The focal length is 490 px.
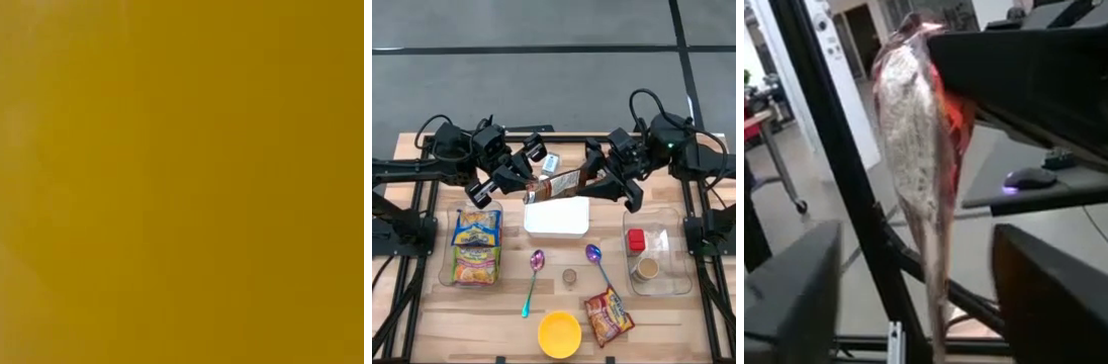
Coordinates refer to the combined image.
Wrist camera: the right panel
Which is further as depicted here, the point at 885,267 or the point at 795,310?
the point at 885,267

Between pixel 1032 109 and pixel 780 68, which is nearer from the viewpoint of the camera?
pixel 1032 109

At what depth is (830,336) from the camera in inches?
3.68

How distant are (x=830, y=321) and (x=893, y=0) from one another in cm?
590.3

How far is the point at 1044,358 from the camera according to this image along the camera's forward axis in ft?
0.278

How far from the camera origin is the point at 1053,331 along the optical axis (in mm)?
81

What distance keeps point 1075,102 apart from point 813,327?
13.1cm

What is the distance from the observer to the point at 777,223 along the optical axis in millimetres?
3927

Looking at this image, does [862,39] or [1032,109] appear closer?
[1032,109]

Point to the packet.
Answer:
[921, 150]

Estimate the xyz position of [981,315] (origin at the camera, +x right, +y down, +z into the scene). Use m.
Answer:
(0.073, 0.180, 0.682)

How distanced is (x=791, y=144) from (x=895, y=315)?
195.00 inches

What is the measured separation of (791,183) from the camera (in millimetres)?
4159

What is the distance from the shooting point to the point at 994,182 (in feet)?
3.985

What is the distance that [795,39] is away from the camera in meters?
0.593

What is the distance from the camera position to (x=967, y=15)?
18.645ft

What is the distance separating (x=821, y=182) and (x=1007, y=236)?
4.558 metres

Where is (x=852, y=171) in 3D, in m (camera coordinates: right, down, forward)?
(-0.100, -0.014, 0.652)
